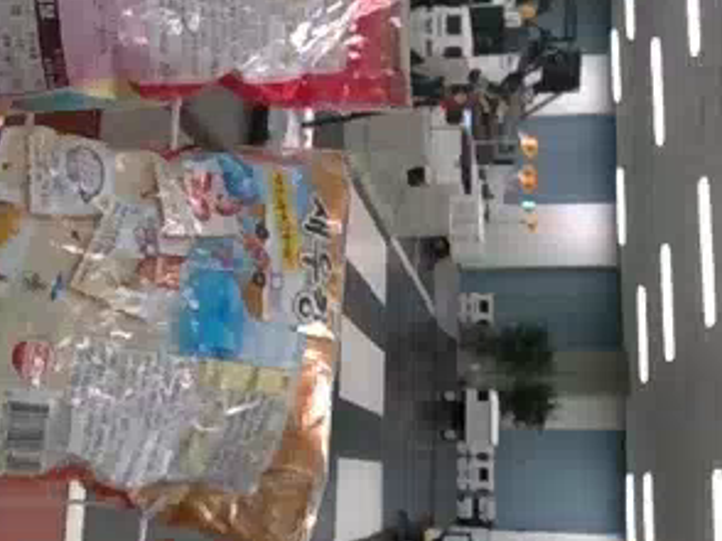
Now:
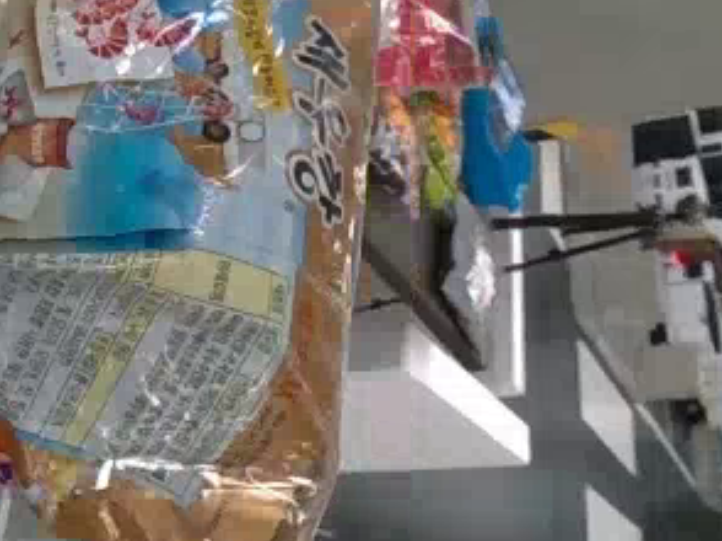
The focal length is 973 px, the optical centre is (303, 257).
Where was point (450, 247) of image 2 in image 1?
[264, 118]
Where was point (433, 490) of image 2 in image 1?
hidden
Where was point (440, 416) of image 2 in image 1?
hidden
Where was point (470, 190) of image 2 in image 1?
hidden
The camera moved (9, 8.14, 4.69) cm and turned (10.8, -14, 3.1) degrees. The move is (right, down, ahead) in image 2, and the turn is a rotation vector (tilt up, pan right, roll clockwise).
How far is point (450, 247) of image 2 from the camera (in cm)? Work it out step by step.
Same point in image 1: (264, 118)
Lens distortion: small
Without the rotation = (264, 118) rotated by (-10.8, 14, -3.1) degrees = (502, 298)
Shift in x = 502 − 450 = 52 px
Pixels from centre = 502 − 303 = 199 px
Depth = (focal length × move right − pixels from centre × move ahead) / shift = (973 × 9 − 199 × 4.69) / 52 = (8757 − 933.31) / 52 = 7823.69 / 52 = 150.5 cm
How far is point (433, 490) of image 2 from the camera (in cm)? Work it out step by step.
Same point in image 1: hidden, so can't triangulate
Depth by eye ≈ 358.7 cm
